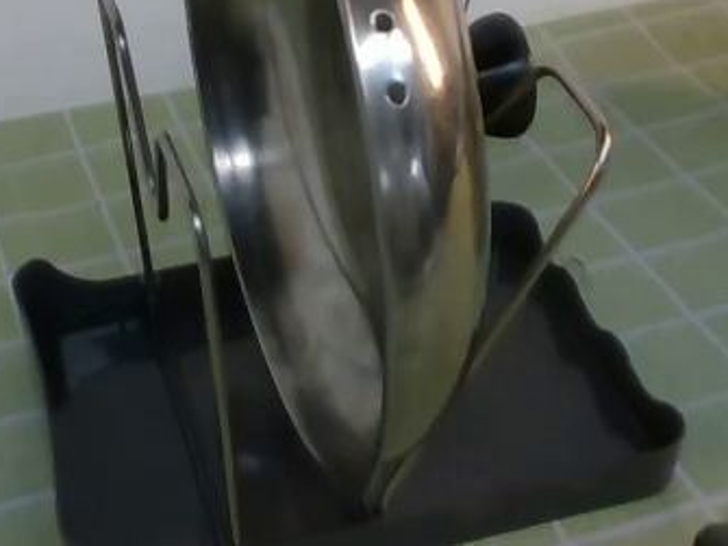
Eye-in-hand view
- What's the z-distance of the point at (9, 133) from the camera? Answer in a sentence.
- From the viewpoint of this photo, the point at (9, 133) is 59.3cm away.
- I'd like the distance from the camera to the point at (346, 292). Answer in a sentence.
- The distance from the camera to the point at (346, 292) comes out to 45.1cm.
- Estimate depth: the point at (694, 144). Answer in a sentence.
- Seen from the camera, the point at (694, 144) lies at a depth of 59.3cm.
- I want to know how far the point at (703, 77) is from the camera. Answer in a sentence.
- Seen from the camera, the point at (703, 77) lies at a depth of 63.8cm.
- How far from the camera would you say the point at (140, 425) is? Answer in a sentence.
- In this image, the depth of the point at (140, 425) is roughly 45.3cm.
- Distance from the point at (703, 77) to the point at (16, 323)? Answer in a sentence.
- The direct distance between the point at (16, 323) and the point at (703, 77) works out to 34.5cm.
